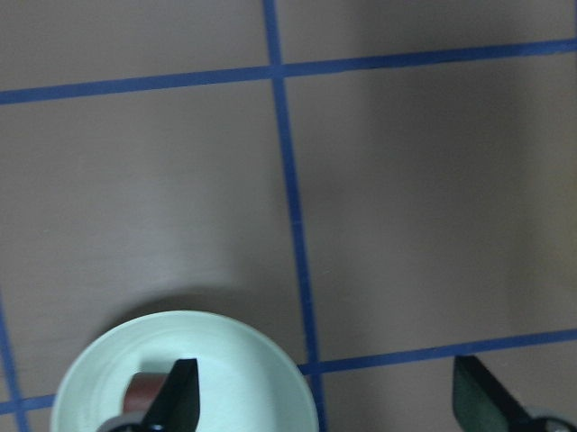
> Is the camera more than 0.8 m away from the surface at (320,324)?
no
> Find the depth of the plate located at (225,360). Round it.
Around 0.34 m.
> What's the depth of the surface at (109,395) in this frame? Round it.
The surface at (109,395) sits about 0.33 m away.
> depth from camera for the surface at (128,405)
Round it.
The depth is 0.30 m.
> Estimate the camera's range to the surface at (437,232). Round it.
I'd estimate 0.34 m.
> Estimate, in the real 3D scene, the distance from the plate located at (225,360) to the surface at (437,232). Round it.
The distance is about 0.20 m.
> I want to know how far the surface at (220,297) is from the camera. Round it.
Estimated at 0.33 m.
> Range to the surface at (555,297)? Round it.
It's 0.35 m away.
